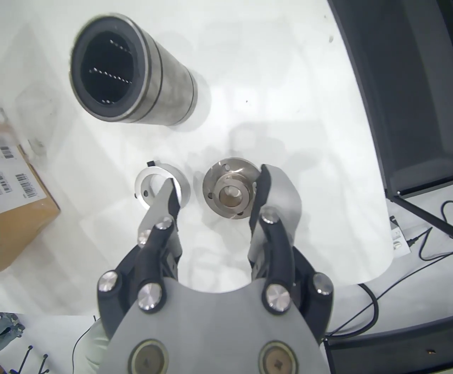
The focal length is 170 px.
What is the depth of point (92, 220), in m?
0.210
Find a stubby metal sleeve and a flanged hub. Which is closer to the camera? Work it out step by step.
Stubby metal sleeve: pixel (141, 81), depth ≈ 8.0 cm
Flanged hub: pixel (230, 193), depth ≈ 13.1 cm
Depths: 8.0 < 13.1
Closer: stubby metal sleeve
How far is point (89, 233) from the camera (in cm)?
21.7
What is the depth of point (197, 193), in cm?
16.6
